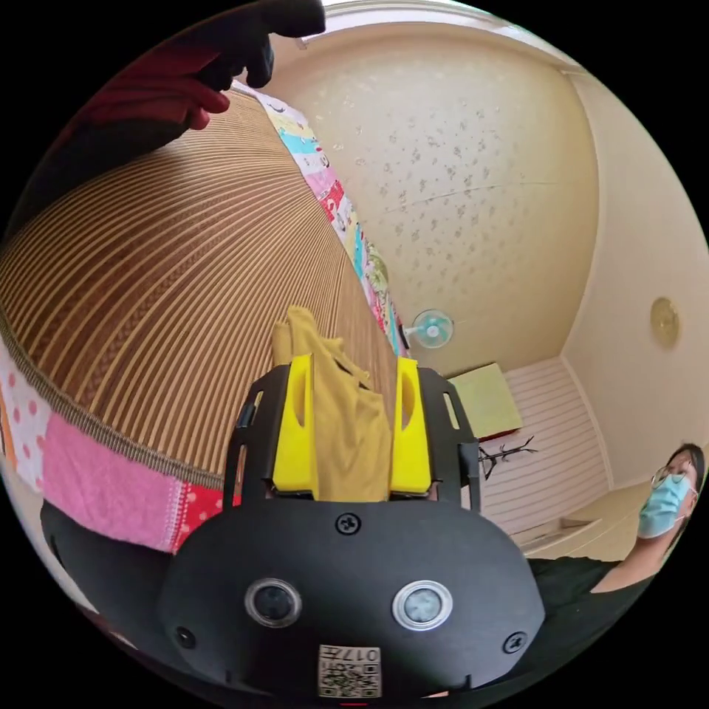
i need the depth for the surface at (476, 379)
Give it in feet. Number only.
8.7
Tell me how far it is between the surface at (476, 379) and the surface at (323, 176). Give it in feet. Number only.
9.5
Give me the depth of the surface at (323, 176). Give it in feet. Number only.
2.7
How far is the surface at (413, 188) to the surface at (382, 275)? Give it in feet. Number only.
2.3
